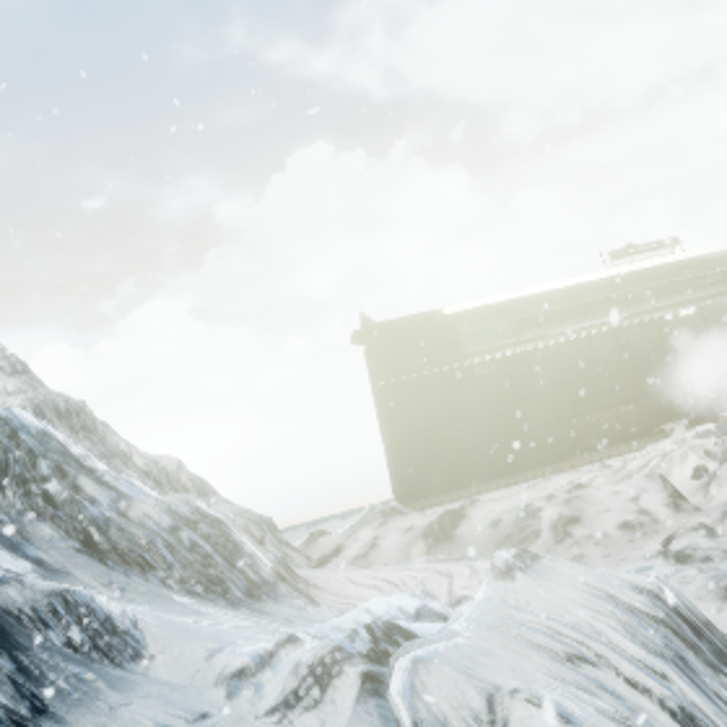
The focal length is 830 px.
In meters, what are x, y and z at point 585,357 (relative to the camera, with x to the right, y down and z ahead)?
(5.38, -0.16, 19.49)

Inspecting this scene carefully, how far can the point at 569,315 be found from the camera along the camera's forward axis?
25105 mm

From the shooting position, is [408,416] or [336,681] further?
[408,416]

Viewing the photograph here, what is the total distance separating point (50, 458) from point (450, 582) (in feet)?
16.7

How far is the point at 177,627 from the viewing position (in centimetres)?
754

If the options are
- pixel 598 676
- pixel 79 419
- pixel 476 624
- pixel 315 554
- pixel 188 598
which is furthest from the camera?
pixel 315 554

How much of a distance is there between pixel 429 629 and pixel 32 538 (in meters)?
4.40

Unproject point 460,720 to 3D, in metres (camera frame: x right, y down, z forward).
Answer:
(0.56, 1.79, 4.61)

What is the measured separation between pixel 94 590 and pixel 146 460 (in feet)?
25.4

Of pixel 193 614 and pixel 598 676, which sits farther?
pixel 193 614

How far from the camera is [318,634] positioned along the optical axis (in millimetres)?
6743

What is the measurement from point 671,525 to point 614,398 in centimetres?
715

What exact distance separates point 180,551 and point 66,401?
6.01 metres

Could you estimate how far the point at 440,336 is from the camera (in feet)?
68.5

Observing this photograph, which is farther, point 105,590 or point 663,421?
point 663,421

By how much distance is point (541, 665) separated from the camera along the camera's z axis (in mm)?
5036

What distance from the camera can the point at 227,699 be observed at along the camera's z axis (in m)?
6.47

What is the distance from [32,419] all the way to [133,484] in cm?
137

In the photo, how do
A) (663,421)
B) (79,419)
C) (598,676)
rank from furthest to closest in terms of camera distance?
(663,421)
(79,419)
(598,676)

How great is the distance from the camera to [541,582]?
5768 mm

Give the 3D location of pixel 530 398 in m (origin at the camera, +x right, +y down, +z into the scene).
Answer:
(4.03, 0.78, 19.51)

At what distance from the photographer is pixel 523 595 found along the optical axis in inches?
224

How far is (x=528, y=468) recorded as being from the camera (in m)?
19.4
